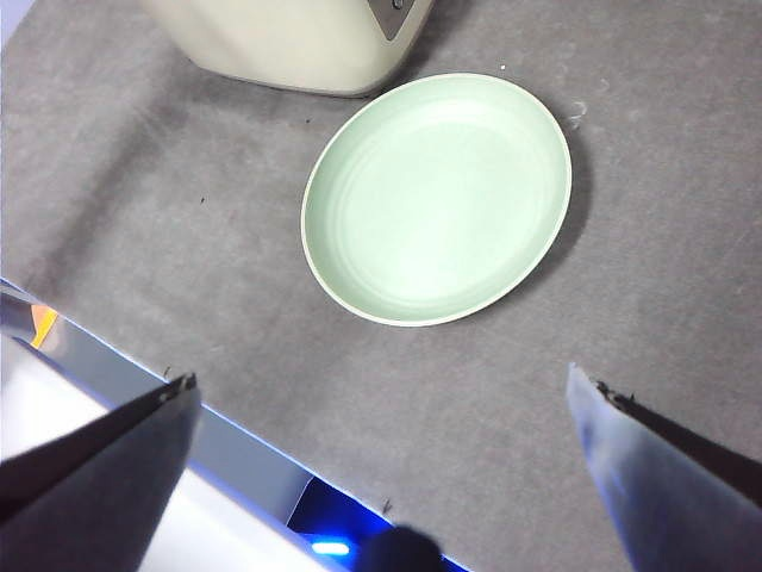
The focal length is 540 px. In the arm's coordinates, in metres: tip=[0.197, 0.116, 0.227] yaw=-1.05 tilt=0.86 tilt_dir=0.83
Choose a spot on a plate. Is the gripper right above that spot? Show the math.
Plate: at (437, 197)
Spot straight below the gripper: (507, 476)
Offset right in the picture ≈ -0.032 m
Offset up in the picture ≈ 0.193 m
Picture right, in the arm's axes = (cos(yaw), sin(yaw)) = (cos(-1.05), sin(-1.05)) = (0.498, -0.867)
Picture up, in the arm's axes = (-sin(yaw), cos(yaw)) = (0.867, 0.498)
Move = offset right × picture right + offset up × picture up = -0.032 × (0.498, -0.867) + 0.193 × (0.867, 0.498) = (0.151, 0.124) m
New position = tip + move = (0.197, 0.116) + (0.151, 0.124) = (0.348, 0.240) m
Length of the move = √(0.151² + 0.124²) = 0.195 m
Lined up (within 0.02 m)? 0.195 ≥ 0.02, so no
